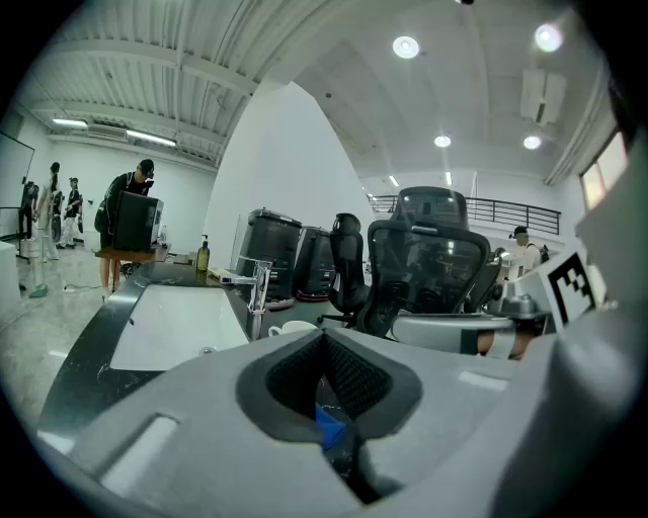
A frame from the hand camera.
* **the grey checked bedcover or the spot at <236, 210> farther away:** grey checked bedcover not visible
